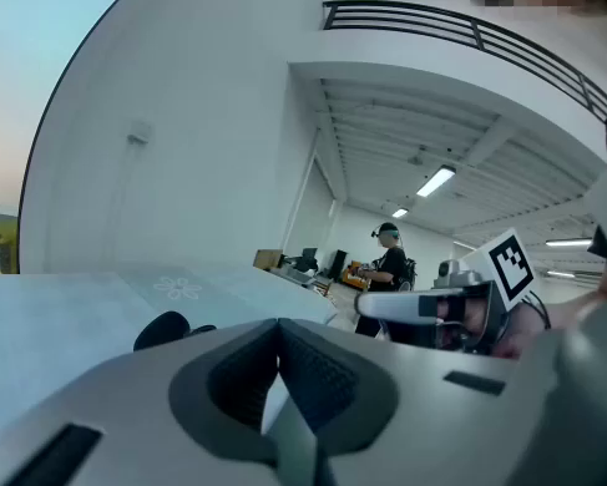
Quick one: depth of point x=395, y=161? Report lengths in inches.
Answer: Close to 110.4 in.
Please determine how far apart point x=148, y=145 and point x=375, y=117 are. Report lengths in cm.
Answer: The distance is about 232.1 cm.
